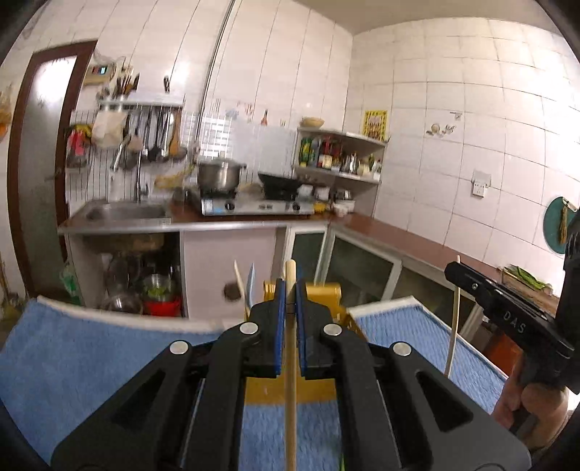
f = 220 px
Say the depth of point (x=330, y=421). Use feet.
~0.8 feet
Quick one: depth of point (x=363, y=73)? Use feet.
~5.6 feet
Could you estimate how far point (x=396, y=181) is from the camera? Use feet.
~5.3 feet
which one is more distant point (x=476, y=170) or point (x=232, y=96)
point (x=232, y=96)
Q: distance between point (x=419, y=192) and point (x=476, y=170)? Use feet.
~1.6 feet
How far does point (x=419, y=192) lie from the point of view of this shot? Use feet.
~4.8 feet
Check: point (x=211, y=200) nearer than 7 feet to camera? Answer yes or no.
yes
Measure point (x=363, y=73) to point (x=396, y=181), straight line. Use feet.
~3.8 feet
